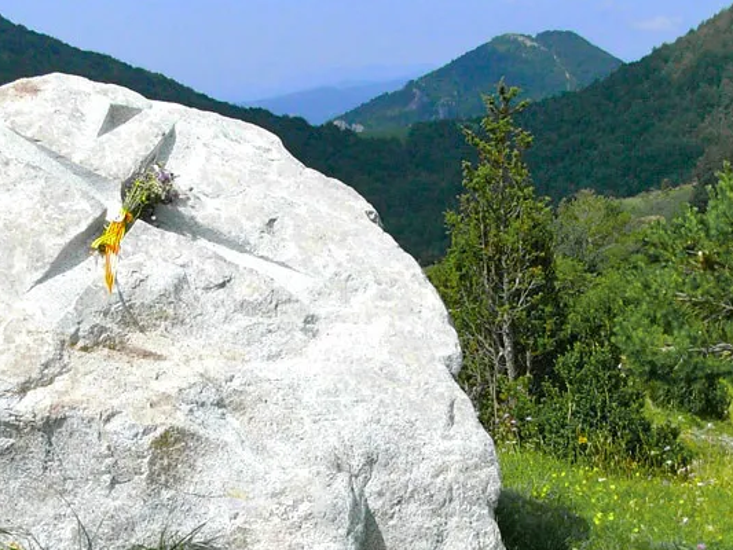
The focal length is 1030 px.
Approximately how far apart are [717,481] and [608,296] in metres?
13.5

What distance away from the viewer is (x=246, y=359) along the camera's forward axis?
8.58m

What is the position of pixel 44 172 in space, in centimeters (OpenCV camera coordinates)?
(-299, -95, 948)

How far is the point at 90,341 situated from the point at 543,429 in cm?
785

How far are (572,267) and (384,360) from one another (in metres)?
31.5

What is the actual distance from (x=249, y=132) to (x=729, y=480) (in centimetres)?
694

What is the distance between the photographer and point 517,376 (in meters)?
17.4

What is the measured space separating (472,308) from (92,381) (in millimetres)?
9936

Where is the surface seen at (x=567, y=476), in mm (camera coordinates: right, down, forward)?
(2329, 2337, 12125)

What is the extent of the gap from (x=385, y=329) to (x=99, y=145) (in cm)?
345

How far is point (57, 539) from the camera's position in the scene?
7.88 m

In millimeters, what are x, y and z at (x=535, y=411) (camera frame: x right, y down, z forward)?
(2405, 1944, 14826)

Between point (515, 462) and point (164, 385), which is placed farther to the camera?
point (515, 462)

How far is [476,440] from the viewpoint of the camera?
333 inches

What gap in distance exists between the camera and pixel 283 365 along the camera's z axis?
28.0ft

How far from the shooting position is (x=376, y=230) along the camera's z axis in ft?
34.2

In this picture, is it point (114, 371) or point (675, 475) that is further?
point (675, 475)

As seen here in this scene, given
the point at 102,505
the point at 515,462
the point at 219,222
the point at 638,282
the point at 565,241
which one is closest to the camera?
the point at 102,505

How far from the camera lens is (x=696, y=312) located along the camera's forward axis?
67.6 ft

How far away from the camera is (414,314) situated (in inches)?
369

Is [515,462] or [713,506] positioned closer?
[713,506]

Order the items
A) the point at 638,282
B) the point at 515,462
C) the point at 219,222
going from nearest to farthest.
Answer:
the point at 219,222 → the point at 515,462 → the point at 638,282

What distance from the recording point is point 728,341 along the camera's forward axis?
20.3 meters
